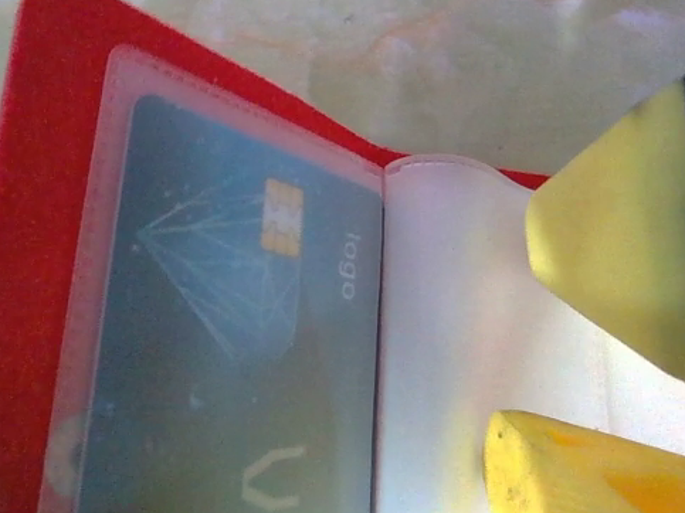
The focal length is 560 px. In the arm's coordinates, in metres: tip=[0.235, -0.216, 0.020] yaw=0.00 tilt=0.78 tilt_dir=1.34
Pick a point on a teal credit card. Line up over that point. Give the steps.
Teal credit card: at (226, 360)
Where the gripper would land: (287, 404)
Gap right in the picture ~ -0.014 m
Gap up in the picture ~ 0.006 m
Picture right, in the arm's axes = (cos(yaw), sin(yaw)) = (cos(0.00), sin(0.00)) = (1.000, 0.000)
Picture up, in the arm's axes = (-sin(yaw), cos(yaw)) = (0.000, 1.000)
Move = gap right * picture right + gap up * picture up = -0.014 * (1.000, 0.000) + 0.006 * (0.000, 1.000) = (-0.014, 0.006) m
Target = tip + move = (0.235, -0.216) + (-0.014, 0.006) = (0.221, -0.210) m
Length of the move = sqrt((-0.014)**2 + 0.006**2) = 0.015 m
Lined up before the move (within 0.02 m)? 0.015 < 0.02, so yes
